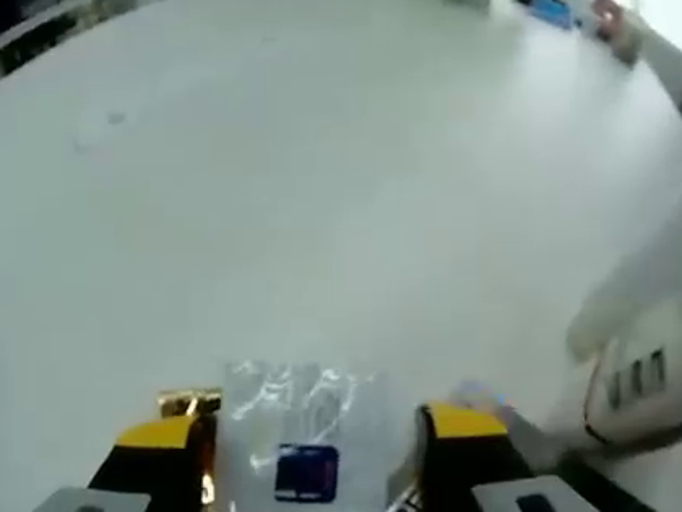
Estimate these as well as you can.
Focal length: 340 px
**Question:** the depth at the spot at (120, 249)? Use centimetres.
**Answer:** 16.2

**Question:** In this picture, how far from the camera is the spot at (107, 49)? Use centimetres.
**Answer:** 37.5

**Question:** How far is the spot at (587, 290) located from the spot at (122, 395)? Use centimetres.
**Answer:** 24.6

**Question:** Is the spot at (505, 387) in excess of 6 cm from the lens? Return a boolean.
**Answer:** true

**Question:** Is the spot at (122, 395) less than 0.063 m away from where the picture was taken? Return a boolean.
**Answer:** false

